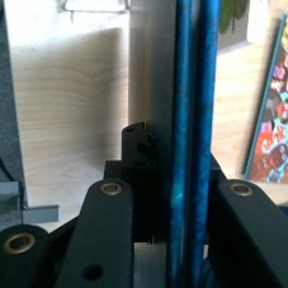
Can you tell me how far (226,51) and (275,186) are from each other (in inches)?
11.81

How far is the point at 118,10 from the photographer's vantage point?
33.5cm

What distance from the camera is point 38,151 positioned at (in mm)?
329

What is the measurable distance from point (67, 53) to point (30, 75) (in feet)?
0.163

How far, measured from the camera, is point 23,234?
0.062m

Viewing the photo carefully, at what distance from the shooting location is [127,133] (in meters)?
0.116

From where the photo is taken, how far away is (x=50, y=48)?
1.021 ft

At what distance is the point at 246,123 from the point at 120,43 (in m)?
0.247

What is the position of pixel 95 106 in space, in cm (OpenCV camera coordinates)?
(-6.2, -4.8, 34.7)

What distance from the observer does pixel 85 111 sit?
34.3 centimetres

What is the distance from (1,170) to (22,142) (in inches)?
27.45

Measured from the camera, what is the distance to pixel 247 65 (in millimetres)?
437

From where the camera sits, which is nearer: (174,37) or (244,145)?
(174,37)

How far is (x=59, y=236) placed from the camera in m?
0.069

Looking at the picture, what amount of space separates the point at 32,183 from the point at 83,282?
31.4 cm

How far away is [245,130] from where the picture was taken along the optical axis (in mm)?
462

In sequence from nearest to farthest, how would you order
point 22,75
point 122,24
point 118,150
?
point 22,75, point 122,24, point 118,150

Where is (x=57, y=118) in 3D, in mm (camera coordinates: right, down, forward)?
(-105, -31, 331)

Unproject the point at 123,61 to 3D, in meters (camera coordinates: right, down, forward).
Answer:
(-0.026, -0.106, 0.351)

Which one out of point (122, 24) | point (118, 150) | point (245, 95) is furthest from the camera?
point (245, 95)

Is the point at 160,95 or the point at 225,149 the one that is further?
the point at 225,149

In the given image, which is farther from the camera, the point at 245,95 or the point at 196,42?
the point at 245,95

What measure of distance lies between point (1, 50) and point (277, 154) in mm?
829
